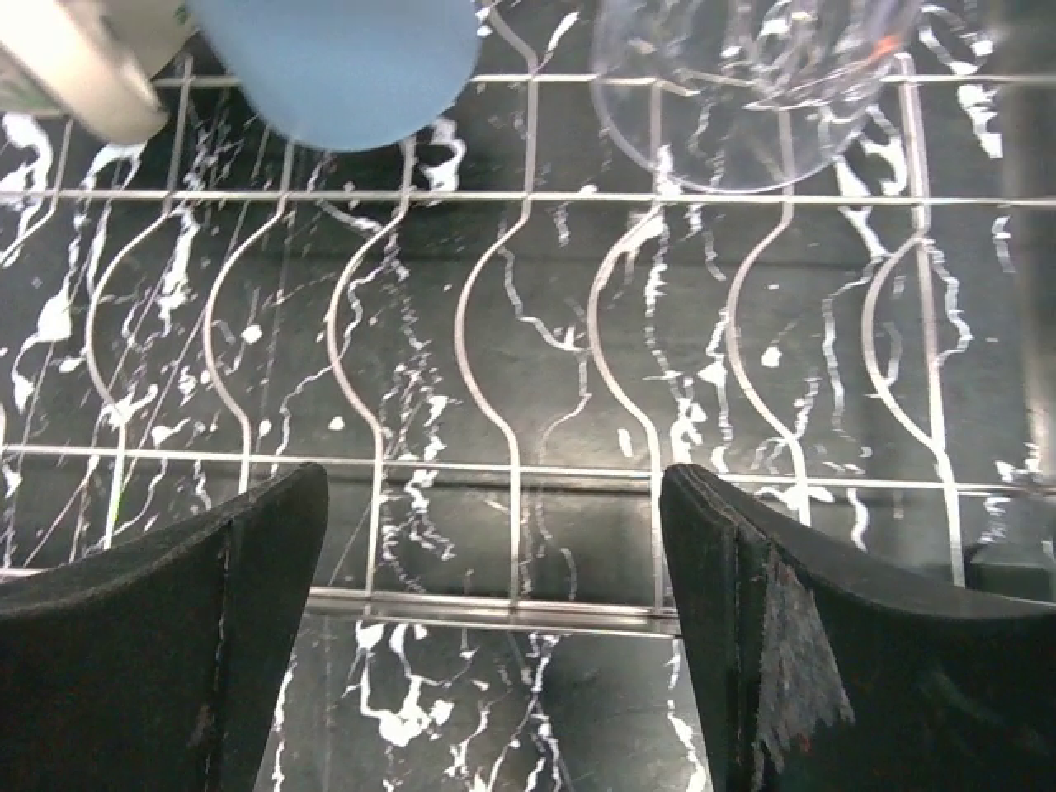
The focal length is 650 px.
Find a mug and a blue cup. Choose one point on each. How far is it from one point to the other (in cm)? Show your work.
Mug: at (78, 58), depth ~ 15.1 cm
Blue cup: at (347, 75), depth ~ 18.0 cm
Difference in the image plane ~ 5.6 cm
Depth difference = 18.0 - 15.1 = 2.9 cm
Total distance = sqrt(difference in the image plane**2 + depth difference**2) = sqrt(5.6**2 + 2.9**2) = 6.3 cm
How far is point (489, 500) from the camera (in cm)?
22.3
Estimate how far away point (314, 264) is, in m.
0.245
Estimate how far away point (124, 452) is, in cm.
23.5
